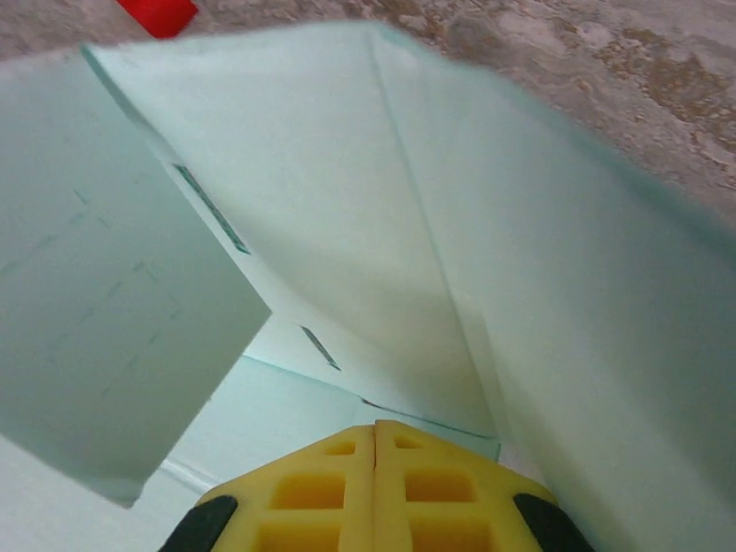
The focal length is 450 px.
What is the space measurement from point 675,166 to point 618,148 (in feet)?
0.09

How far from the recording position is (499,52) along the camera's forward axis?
234mm

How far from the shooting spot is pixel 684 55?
21.4 centimetres

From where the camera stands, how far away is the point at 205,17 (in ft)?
0.91

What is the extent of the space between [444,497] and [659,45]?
24.4cm

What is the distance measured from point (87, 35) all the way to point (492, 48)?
0.27 meters

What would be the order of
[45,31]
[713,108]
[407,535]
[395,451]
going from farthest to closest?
1. [45,31]
2. [713,108]
3. [395,451]
4. [407,535]

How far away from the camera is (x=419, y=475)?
0.235ft

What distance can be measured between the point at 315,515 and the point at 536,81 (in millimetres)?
233

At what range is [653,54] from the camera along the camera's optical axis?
0.712 feet

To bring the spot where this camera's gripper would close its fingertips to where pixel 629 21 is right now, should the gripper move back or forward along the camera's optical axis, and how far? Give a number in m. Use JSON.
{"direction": "forward", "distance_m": 0.128}

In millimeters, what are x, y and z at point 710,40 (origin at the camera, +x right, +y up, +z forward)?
(162, 112, 212)

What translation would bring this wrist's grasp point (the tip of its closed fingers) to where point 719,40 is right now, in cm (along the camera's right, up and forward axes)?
(16.5, 14.7, 11.8)

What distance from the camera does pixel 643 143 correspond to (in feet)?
0.70

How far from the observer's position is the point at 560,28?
0.750ft

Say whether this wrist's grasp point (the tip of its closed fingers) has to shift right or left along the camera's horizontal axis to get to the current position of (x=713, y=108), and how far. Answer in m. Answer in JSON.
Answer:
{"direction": "right", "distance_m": 0.160}

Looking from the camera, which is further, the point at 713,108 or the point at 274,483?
the point at 713,108

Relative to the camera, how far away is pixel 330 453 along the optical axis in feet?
0.26

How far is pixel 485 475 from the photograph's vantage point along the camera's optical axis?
69mm

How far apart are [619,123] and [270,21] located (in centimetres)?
20.4

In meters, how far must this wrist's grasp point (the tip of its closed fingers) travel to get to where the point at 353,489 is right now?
0.03

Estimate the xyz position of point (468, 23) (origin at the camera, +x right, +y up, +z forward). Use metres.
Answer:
(0.053, 0.136, 0.240)

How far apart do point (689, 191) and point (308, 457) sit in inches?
8.57

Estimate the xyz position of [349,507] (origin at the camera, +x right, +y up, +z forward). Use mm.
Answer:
(-3, -32, 62)

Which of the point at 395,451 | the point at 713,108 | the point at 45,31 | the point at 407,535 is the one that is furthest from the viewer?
the point at 45,31

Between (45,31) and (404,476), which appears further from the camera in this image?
(45,31)
